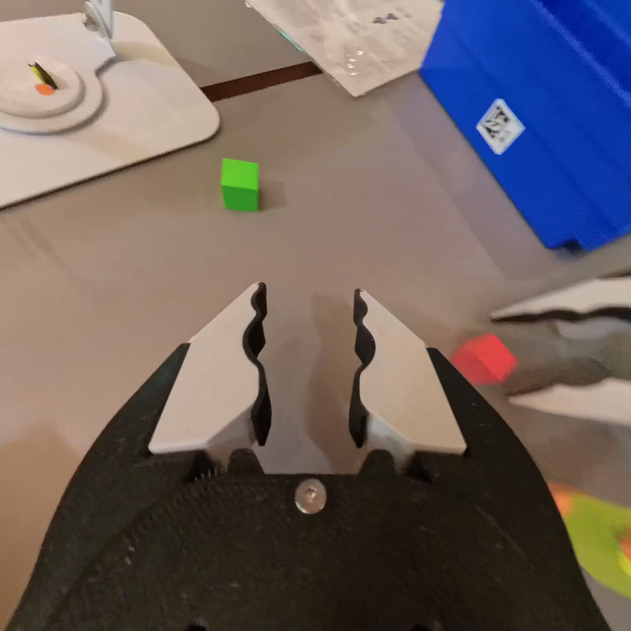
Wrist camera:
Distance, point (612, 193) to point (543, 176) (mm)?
About 56 mm.
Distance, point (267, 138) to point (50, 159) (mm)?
About 163 mm.
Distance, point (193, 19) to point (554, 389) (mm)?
About 455 mm.
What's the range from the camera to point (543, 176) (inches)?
About 9.9 in.
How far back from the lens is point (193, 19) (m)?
About 0.272 m.
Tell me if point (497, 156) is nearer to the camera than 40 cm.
Yes.
